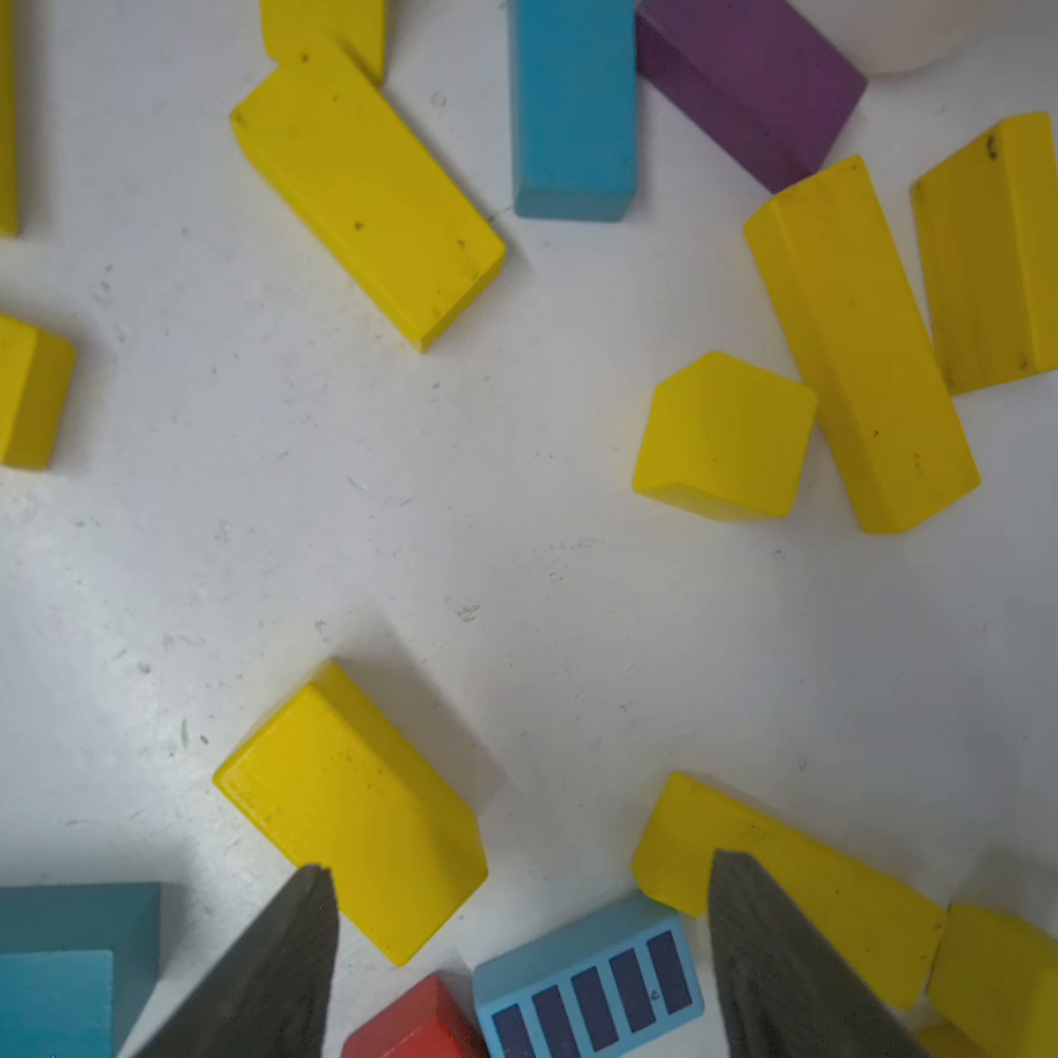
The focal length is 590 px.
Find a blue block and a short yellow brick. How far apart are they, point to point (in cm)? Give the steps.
Blue block: at (9, 972), depth ≈ 12.6 cm
Short yellow brick: at (331, 784), depth ≈ 13.8 cm
Difference across the image ≈ 7.5 cm
Depth difference = 13.8 - 12.6 = 1.2 cm
Distance = sqrt(difference across the image^2 + depth difference^2) = sqrt(7.5^2 + 1.2^2) = 7.6 cm
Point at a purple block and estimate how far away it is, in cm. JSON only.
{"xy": [737, 60], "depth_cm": 15.7}
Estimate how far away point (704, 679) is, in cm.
17.9
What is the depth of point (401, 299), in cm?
14.6
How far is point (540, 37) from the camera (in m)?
0.150
